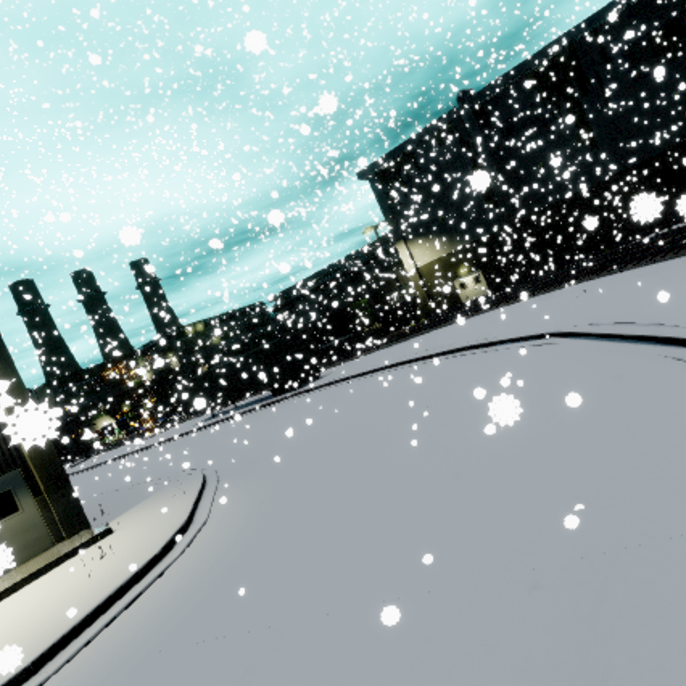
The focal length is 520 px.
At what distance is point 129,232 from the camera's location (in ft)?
10.8

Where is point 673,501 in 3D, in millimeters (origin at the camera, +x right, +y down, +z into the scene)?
(3436, 1641, 5059)

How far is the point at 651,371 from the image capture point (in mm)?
8964

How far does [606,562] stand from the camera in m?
4.69

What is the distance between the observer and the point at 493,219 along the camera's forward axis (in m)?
42.9

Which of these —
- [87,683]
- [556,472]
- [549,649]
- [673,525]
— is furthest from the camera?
[87,683]

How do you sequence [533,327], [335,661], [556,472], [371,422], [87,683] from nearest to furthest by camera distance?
[335,661]
[556,472]
[87,683]
[371,422]
[533,327]

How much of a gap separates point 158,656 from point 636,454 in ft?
22.4

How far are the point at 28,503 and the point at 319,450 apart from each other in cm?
858

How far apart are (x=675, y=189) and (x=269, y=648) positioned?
40253 millimetres

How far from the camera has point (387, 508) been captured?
27.9 feet

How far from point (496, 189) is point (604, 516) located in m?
39.2

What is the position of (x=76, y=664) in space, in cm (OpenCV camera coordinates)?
(-391, 478, 829)

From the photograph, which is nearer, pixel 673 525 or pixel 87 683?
pixel 673 525

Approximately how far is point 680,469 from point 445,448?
16.1 feet

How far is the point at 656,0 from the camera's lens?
1256 inches

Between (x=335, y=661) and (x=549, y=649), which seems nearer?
(x=549, y=649)

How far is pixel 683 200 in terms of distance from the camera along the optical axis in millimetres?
2005

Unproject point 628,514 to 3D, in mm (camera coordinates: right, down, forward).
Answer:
(3044, 1816, 5235)

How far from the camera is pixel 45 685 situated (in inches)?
318

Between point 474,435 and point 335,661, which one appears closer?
point 335,661

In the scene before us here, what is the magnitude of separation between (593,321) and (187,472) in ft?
49.6

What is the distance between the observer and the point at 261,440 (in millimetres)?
21733
